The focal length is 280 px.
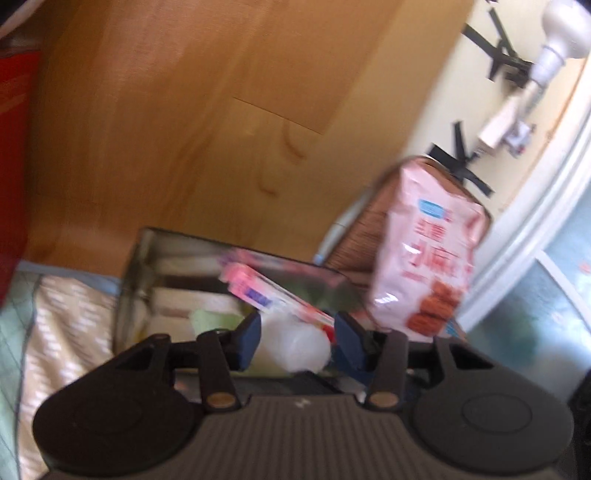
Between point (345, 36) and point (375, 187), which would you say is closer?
point (345, 36)

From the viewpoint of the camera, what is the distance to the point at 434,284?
305 millimetres

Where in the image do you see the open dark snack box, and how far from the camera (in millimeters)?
(147, 280), 155 millimeters

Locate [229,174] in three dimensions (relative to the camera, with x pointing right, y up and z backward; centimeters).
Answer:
(-6.6, 7.3, -23.9)

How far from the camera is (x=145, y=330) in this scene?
125mm

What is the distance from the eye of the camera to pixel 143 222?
0.238 m

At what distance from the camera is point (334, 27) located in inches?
6.38

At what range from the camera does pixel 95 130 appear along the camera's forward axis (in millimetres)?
159

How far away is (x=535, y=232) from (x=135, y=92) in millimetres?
670

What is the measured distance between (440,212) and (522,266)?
0.339 meters

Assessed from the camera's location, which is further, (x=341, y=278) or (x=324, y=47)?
(x=341, y=278)

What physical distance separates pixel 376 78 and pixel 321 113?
6.2cm

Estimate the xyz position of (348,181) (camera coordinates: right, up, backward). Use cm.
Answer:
(4.9, 7.7, -28.2)

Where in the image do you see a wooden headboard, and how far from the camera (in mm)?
(184, 129), 192 mm

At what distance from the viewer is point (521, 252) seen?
44.2cm

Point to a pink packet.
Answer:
(265, 291)

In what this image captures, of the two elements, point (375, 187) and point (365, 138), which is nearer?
point (365, 138)

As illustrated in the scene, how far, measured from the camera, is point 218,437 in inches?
1.82

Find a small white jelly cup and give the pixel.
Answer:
[293,345]

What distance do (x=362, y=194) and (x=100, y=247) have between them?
0.296 meters

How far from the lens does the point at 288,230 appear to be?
1.053 feet
